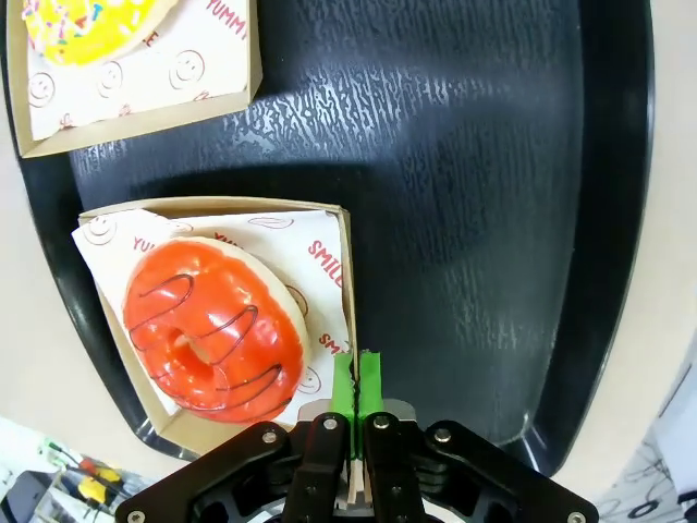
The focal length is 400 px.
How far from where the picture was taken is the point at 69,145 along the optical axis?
0.436 ft

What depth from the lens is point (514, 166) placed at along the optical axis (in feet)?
0.47

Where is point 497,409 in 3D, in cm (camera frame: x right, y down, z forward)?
(8.1, 7.8, 20.3)

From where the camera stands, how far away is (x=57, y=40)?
105 millimetres

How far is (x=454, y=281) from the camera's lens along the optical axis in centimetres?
17.0

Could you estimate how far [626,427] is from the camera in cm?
20.7

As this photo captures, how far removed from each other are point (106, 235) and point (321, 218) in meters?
0.10

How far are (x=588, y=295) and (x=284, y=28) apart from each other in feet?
0.55

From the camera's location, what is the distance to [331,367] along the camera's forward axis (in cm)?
16.4

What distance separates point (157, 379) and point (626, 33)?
231mm

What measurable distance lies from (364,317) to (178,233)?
9.3cm

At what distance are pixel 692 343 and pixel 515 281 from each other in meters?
0.14

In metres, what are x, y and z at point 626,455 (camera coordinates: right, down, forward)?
(0.202, 0.137, 0.220)

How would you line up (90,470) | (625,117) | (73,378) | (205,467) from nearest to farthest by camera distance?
(205,467) < (625,117) < (73,378) < (90,470)

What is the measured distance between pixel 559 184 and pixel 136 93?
0.591ft

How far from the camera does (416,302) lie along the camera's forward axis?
0.18m

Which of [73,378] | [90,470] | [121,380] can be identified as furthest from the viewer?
[90,470]

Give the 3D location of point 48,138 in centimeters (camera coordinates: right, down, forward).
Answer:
(-14.7, -6.3, 14.2)

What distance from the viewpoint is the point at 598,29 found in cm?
10.7

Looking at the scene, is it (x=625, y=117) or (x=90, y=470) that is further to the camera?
(x=90, y=470)

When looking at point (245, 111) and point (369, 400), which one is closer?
point (369, 400)

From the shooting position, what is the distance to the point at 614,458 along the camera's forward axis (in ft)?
0.73

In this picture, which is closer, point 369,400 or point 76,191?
point 369,400
